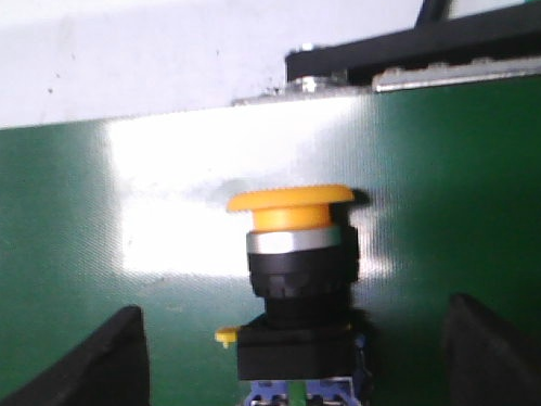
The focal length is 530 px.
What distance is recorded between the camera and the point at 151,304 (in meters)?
0.197

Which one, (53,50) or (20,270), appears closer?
(20,270)

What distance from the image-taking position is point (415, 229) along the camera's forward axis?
0.564ft

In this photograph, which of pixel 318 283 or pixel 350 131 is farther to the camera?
pixel 350 131

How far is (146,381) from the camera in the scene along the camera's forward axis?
4.40 inches

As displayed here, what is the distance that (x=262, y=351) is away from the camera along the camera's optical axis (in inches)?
6.04

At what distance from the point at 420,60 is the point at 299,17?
0.299 feet

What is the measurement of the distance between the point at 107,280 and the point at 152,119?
62 mm

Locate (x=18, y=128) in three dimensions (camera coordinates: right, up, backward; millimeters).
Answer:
(-98, 29, -213)

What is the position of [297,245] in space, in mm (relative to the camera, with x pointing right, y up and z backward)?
(8, -13, -156)

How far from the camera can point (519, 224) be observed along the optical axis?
0.536ft

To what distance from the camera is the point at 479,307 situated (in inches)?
4.15

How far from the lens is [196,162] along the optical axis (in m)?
0.194

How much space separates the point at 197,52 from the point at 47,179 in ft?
0.341

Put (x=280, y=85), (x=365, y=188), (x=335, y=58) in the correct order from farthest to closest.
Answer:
(x=280, y=85)
(x=335, y=58)
(x=365, y=188)

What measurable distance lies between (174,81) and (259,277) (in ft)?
0.489

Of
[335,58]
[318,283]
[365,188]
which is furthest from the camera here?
[335,58]

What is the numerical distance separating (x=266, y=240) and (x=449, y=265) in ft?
0.196

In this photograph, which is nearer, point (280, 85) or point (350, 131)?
point (350, 131)

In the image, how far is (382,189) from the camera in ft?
0.575

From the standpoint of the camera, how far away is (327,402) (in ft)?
0.505

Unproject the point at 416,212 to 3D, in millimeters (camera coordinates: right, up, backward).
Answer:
(48, -3, -172)

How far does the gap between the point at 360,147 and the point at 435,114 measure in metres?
0.026
